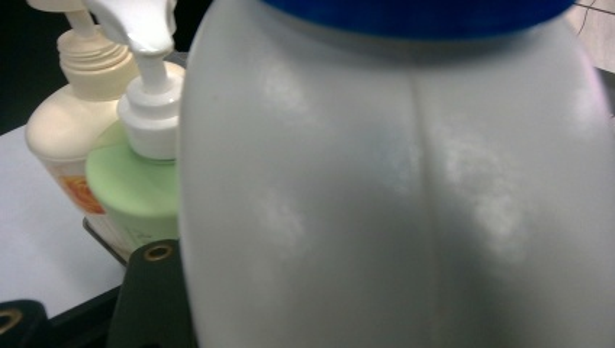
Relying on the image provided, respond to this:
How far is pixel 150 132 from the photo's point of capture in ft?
0.41

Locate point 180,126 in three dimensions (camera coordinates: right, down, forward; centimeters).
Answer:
(-4.5, -1.7, 11.2)

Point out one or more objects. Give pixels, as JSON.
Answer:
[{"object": "bottle", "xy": [392, 202]}]

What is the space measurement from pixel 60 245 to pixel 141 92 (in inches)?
10.82

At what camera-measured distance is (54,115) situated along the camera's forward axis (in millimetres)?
165

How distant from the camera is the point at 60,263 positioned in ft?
0.97

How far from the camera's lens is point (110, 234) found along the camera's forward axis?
0.716ft

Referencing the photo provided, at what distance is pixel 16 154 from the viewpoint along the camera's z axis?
377 mm

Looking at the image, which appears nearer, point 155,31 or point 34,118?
point 155,31

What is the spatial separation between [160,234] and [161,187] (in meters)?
0.02

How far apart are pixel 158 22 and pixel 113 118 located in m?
0.08

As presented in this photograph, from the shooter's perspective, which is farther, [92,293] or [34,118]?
[92,293]

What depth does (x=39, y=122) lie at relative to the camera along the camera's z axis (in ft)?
0.54

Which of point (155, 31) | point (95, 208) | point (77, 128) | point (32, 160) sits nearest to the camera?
point (155, 31)

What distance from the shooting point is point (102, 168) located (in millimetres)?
139

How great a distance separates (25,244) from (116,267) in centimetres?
9.6

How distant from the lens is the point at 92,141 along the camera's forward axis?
6.39 inches

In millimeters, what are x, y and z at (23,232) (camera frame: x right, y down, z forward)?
(-283, 59, 313)
